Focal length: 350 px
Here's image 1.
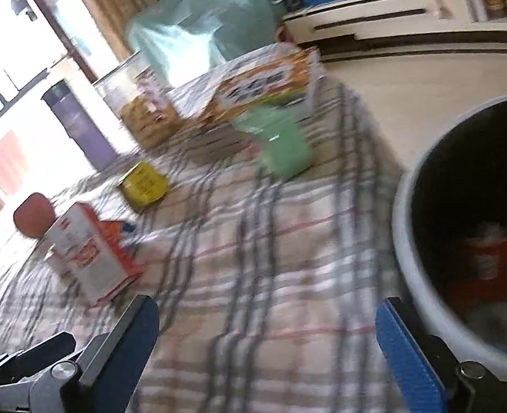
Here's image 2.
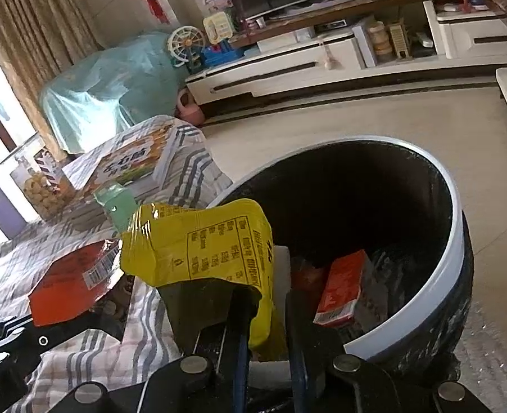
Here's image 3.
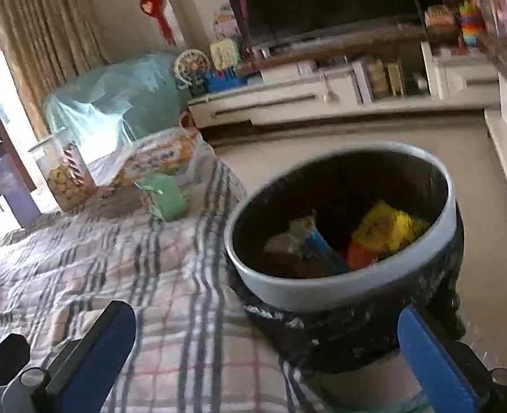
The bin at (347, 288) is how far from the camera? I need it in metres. The distance from the camera to the bin at (347, 288) is 0.208 meters.
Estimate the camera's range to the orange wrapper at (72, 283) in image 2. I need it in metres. Judging by eye, the orange wrapper at (72, 283) in image 2 is 0.148 meters from the camera.
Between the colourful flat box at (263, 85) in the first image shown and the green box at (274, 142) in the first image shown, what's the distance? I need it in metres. In the real scene, the colourful flat box at (263, 85) in the first image shown and the green box at (274, 142) in the first image shown are separated by 0.192 meters, point to point.
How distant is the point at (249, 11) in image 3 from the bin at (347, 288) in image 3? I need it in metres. Measured point to point, the bin at (347, 288) in image 3 and the point at (249, 11) in image 3 are 1.984 meters apart.
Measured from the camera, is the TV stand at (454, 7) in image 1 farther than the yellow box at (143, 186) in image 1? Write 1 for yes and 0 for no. 1
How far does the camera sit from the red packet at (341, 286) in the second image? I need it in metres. The z-distance from the camera to the red packet at (341, 286) in the second image is 0.246 meters.
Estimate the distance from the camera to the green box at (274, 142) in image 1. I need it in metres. The camera sees the green box at (274, 142) in image 1 at a depth of 0.271 meters.
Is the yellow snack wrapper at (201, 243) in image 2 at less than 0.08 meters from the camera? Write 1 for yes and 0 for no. 0
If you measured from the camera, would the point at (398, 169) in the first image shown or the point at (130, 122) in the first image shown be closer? Comparing the point at (398, 169) in the first image shown with the point at (130, 122) in the first image shown, the nearer to the camera is the point at (398, 169) in the first image shown.
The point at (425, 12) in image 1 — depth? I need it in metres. The estimated depth of the point at (425, 12) in image 1 from the camera is 1.294 meters.
